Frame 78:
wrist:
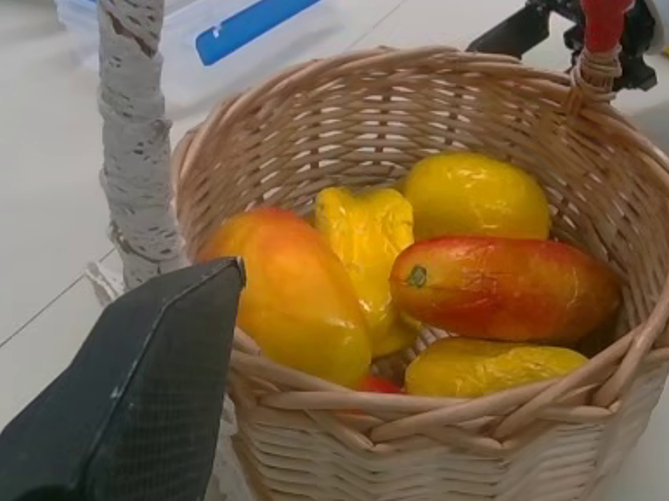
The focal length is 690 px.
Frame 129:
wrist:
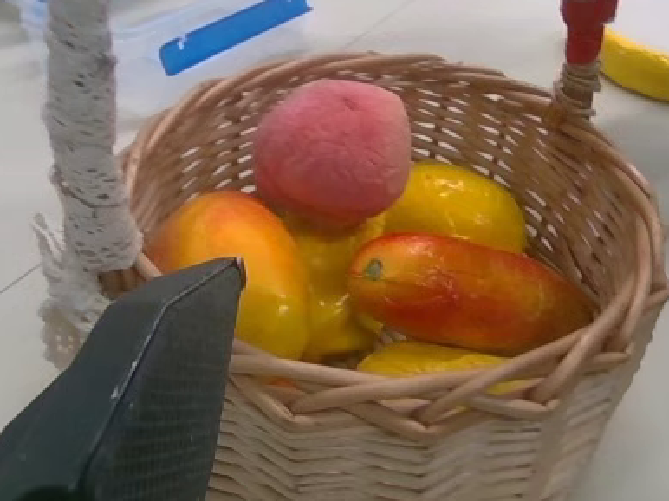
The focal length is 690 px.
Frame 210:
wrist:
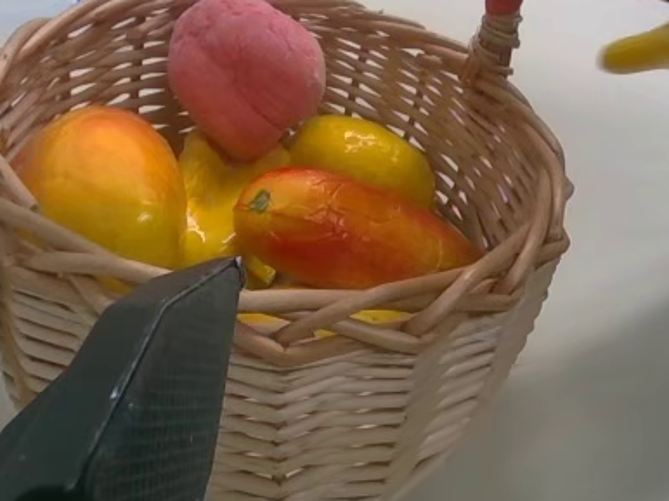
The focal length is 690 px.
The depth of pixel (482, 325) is 17 cm.
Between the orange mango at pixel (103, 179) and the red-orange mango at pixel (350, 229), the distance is 8 cm.
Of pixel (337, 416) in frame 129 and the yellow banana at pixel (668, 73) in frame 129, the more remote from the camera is the yellow banana at pixel (668, 73) in frame 129.
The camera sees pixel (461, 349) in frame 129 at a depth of 25 cm.
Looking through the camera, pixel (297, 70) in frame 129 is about 29 cm away.
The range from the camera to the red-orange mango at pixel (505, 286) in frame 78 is 25 cm.
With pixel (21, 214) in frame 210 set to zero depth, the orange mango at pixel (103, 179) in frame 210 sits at 5 cm.
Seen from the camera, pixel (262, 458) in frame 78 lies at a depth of 22 cm.
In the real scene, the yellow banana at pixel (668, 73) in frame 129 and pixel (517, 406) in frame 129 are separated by 41 cm, point to point.
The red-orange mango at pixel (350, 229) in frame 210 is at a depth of 23 cm.
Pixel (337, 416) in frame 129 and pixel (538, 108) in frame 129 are 17 cm apart.
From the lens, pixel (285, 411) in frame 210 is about 17 cm away.
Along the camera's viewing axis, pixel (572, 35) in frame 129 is 24 cm out.
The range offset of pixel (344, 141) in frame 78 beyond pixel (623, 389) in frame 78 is 15 cm.
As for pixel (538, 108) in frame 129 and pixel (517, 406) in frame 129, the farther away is pixel (538, 108) in frame 129.
